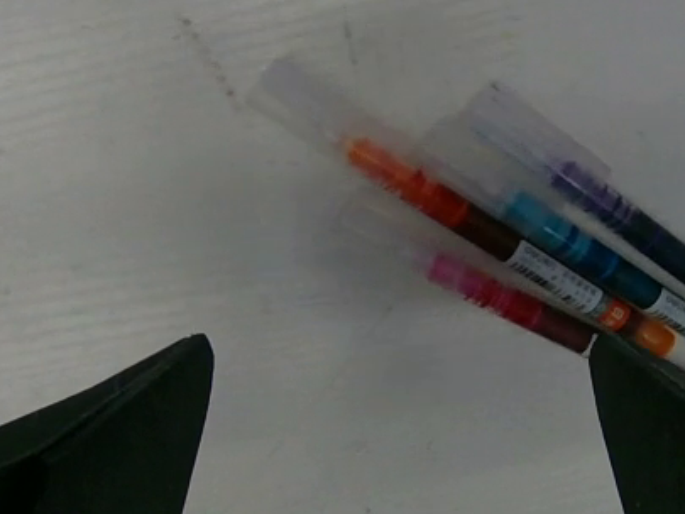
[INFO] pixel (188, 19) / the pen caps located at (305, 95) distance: 4 centimeters.
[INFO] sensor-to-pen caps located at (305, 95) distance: 18 centimeters.
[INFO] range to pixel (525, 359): 20 centimeters.
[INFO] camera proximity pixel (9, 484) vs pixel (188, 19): Pixel (9, 484).
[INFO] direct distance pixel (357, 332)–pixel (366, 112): 7 centimeters.
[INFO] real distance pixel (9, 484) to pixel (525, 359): 16 centimeters.
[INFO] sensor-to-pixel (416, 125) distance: 18 centimeters.
